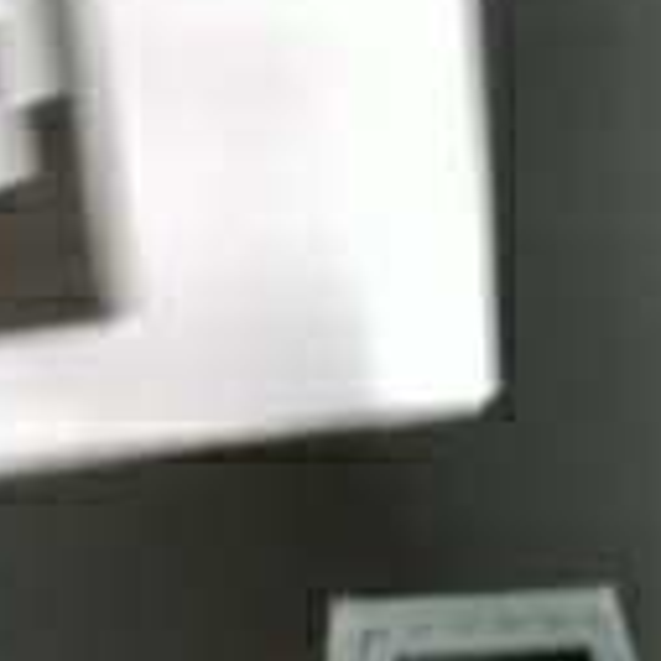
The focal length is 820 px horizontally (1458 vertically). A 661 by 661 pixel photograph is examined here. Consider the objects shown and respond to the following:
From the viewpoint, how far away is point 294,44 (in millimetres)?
123

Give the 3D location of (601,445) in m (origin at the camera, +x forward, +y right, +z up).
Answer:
(0.130, 0.044, -0.011)

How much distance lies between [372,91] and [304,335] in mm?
24

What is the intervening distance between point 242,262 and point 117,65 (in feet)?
0.077

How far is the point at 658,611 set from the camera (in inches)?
5.28

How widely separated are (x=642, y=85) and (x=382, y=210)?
4.1cm

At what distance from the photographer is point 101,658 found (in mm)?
142

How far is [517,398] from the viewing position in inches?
5.11

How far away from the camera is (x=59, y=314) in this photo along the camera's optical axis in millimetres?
133

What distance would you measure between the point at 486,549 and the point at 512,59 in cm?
4.5

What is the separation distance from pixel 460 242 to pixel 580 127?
0.021 meters

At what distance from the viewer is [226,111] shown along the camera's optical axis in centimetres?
12.5

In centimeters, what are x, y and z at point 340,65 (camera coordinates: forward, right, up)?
(12.3, 0.2, 2.2)

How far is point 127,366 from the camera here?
0.437 ft

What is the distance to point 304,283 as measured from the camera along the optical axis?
0.129 metres

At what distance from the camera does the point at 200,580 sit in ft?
0.455

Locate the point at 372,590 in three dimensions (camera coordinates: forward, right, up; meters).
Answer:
(0.137, 0.007, -0.025)
